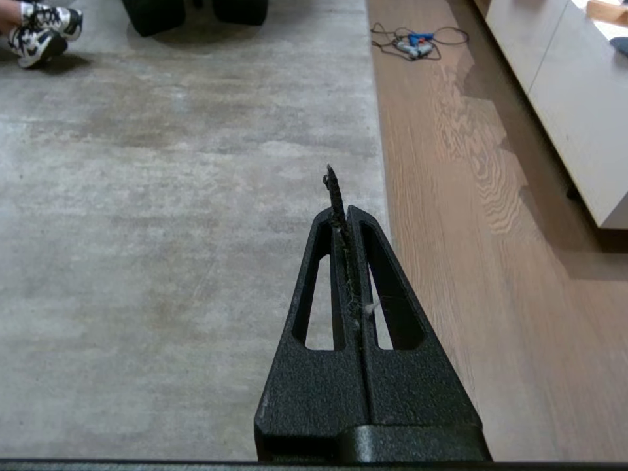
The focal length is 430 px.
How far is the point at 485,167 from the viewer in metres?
1.298

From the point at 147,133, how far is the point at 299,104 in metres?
0.524

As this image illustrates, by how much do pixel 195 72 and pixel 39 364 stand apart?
1192 mm

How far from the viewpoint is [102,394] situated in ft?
2.696

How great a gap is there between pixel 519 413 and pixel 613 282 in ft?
1.468

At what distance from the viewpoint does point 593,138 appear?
102.1 cm

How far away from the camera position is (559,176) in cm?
127.4

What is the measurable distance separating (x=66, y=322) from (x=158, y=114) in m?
0.805

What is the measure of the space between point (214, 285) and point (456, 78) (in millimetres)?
1256

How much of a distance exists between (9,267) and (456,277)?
1093mm

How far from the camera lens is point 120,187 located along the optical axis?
1.204 m

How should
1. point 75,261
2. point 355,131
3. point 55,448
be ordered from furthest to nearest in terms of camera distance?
point 355,131 > point 75,261 > point 55,448

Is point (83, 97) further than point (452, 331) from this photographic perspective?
Yes

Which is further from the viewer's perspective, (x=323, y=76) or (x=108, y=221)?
(x=323, y=76)

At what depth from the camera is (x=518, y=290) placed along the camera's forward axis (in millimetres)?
1002

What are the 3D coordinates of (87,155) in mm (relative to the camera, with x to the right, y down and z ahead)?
(-702, -248, 1293)

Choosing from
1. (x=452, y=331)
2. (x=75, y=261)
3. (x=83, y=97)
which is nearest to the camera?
(x=452, y=331)

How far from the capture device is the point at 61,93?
5.013ft

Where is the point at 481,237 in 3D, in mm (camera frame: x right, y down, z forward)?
(439, 6, 1109)

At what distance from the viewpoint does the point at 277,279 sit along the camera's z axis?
1.004m

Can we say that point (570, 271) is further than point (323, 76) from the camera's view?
No

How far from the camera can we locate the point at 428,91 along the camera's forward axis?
1587 millimetres

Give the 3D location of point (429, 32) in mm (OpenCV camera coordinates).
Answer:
(519, -915, 1916)
